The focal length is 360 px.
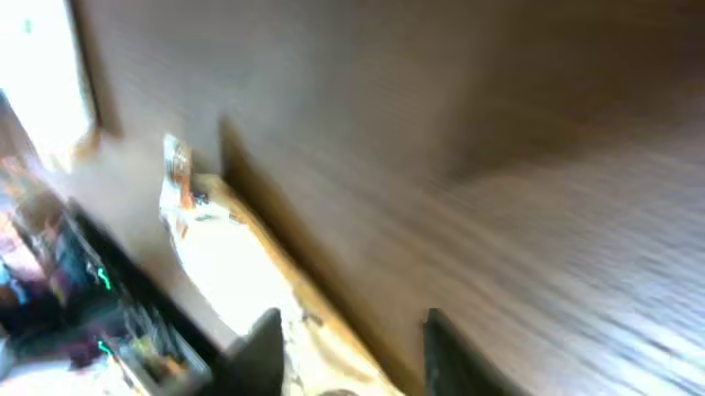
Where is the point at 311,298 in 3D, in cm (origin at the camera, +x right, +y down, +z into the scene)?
(-2.0, 5.3, 18.5)

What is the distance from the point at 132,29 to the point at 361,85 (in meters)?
0.165

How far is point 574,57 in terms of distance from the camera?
0.079m

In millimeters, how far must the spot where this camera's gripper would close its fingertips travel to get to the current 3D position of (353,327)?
107

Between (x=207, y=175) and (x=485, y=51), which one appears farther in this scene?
(x=207, y=175)

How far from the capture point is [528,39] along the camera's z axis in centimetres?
8.3

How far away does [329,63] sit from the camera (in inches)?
4.89

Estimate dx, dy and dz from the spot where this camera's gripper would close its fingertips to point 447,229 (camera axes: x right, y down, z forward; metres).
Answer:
(0.034, -0.024, 0.029)

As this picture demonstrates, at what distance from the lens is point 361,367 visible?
181 mm

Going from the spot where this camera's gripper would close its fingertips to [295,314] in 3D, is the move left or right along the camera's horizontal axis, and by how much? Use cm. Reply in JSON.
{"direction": "left", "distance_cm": 2.8}

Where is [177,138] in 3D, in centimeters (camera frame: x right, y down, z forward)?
(-11.0, -3.8, 22.9)

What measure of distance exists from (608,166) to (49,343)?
0.600 m

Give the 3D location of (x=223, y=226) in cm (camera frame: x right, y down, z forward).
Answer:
(-6.9, 1.6, 19.4)

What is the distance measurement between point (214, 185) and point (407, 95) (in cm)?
12.7

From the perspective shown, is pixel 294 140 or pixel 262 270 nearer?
pixel 294 140

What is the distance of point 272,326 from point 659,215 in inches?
3.69

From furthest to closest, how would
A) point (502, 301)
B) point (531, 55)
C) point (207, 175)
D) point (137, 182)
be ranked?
point (137, 182) > point (207, 175) > point (502, 301) > point (531, 55)

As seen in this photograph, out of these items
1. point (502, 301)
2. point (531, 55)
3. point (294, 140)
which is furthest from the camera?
point (294, 140)

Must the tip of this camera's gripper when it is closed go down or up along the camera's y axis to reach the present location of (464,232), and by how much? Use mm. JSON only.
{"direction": "up", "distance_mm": 23}

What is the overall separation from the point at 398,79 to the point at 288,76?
5.0 cm

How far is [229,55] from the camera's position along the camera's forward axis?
0.157 meters

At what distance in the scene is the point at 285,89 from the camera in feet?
0.473

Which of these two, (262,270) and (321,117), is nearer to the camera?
(321,117)

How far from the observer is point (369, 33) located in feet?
0.358

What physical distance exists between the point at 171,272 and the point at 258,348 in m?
0.374

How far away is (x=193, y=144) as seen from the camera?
22.0 cm

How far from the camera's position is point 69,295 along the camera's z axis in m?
0.497
